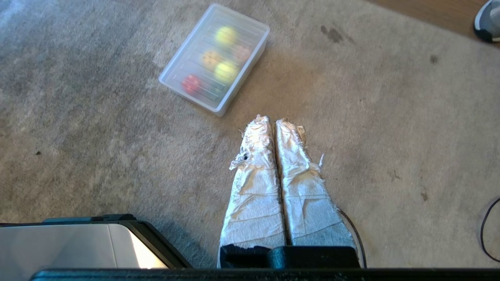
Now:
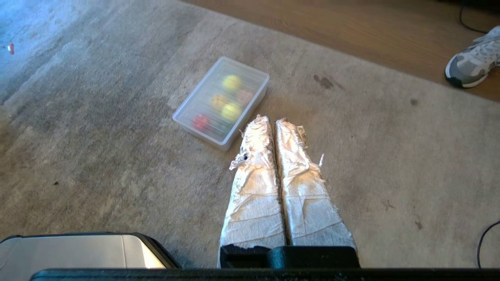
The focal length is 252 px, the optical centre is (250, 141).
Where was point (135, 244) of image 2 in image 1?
[123, 235]
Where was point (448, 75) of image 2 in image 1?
[477, 27]
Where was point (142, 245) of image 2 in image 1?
[131, 235]
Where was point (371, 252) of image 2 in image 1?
[373, 223]
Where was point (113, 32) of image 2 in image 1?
out of view
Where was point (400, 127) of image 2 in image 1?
[415, 89]
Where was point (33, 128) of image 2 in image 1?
[3, 91]
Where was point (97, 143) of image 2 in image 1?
[77, 108]
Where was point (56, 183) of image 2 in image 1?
[38, 153]
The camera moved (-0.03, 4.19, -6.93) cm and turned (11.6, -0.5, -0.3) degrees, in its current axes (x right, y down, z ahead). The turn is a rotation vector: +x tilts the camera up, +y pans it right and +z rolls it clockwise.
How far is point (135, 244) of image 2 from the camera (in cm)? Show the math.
In image 1: (123, 235)
Lens distortion: small
With the camera's turn undone = (123, 235) rotated by (-11.6, 0.5, 0.3) degrees = (112, 297)
Disparity in y = 297 - 244 = 53 px
Pixels from centre = 297 - 141 = 156 px
Depth = (focal length × move down - pixels from centre × move ahead) / disparity = (252 × 4.19 - 156 × (-6.93)) / 53 = (1055.88 - (-1081.08)) / 53 = 2136.96 / 53 = 40.3 cm
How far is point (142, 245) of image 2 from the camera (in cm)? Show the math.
In image 1: (131, 235)
Lens distortion: small
With the camera's turn undone = (131, 235) rotated by (-11.6, 0.5, 0.3) degrees = (121, 298)
Disparity in y = 298 - 245 = 53 px
Pixels from centre = 298 - 141 = 157 px
Depth = (focal length × move down - pixels from centre × move ahead) / disparity = (252 × 4.19 - 157 × (-6.93)) / 53 = (1055.88 - (-1088.01)) / 53 = 2143.89 / 53 = 40.5 cm
